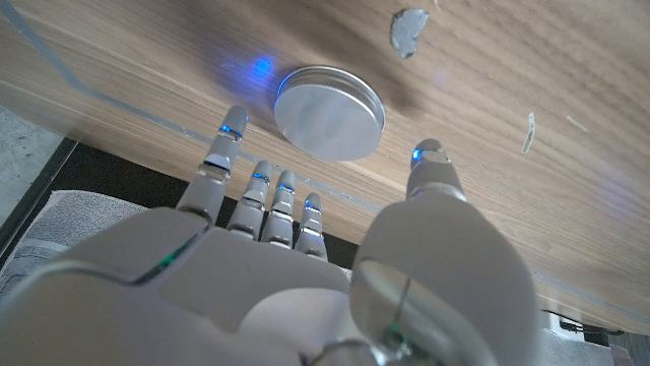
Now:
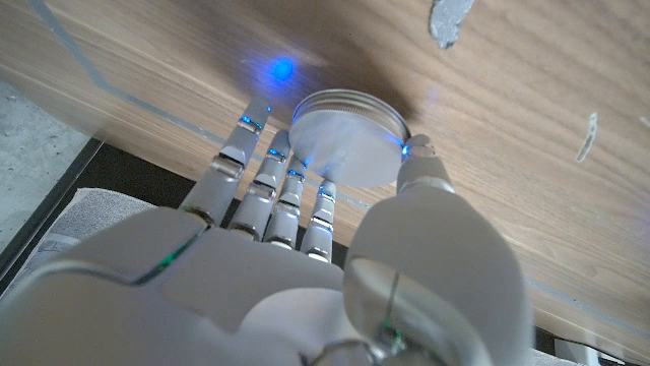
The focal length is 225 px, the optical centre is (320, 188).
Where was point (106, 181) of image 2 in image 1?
[83, 182]
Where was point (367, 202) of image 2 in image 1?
[348, 193]
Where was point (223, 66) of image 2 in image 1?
[203, 69]
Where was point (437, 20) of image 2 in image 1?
[397, 34]
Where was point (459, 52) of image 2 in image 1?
[418, 61]
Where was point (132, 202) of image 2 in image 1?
[113, 203]
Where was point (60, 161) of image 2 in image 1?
[31, 163]
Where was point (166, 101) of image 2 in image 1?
[145, 101]
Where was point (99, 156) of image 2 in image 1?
[74, 156]
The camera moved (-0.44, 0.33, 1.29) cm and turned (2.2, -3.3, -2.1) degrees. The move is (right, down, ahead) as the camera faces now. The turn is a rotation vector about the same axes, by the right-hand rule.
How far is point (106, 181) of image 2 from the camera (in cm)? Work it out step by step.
Same point in image 1: (83, 182)
Lens distortion: small
With the camera's turn undone = (83, 182) rotated by (-2.2, 3.3, 2.1) degrees = (109, 183)
Parallax in x = 109 - 106 = 3 px, too small to triangulate
Depth by eye ≈ 44.4 cm
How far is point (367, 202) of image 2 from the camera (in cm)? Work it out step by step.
Same point in image 1: (348, 193)
Lens distortion: small
With the camera's turn undone = (348, 193) rotated by (-2.2, 3.3, 2.1) degrees = (361, 203)
Parallax in x = 361 - 367 = -6 px, too small to triangulate
Depth by eye ≈ 28.5 cm
